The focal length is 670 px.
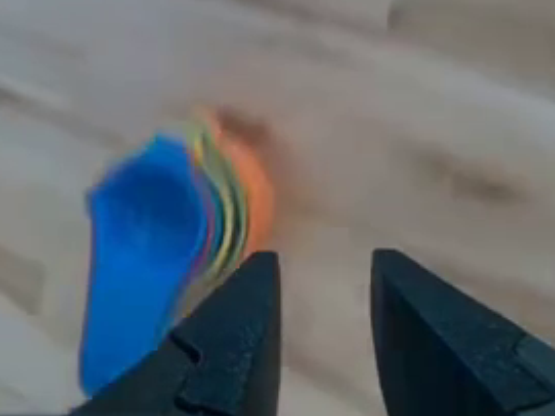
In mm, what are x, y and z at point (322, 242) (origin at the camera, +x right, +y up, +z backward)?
(24, -18, -352)

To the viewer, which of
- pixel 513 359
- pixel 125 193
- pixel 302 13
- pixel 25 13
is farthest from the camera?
pixel 25 13

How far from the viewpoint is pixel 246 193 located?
30.7 centimetres

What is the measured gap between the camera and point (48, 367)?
409mm

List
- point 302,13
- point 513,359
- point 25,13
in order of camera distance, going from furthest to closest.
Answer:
1. point 25,13
2. point 302,13
3. point 513,359

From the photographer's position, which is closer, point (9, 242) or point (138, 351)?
point (138, 351)

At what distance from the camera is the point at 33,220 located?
1.323ft

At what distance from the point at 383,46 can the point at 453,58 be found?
1.38 inches

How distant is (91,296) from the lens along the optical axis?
12.28 inches

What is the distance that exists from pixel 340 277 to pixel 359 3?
0.142m

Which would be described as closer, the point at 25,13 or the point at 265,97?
the point at 265,97

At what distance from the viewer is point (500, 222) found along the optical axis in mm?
326

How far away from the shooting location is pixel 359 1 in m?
0.335

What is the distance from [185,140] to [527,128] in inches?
6.41

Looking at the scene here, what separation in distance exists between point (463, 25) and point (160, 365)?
293mm

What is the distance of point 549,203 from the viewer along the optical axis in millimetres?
319

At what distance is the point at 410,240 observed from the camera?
0.339 meters

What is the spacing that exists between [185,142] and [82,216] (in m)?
0.126

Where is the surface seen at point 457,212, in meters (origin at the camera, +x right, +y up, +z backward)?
(0.089, -0.002, -0.331)

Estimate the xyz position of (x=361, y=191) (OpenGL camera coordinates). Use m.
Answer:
(0.043, 0.009, -0.344)

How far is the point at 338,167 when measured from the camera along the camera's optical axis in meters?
0.346

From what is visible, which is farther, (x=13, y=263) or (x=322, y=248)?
(x=13, y=263)

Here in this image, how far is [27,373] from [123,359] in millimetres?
134
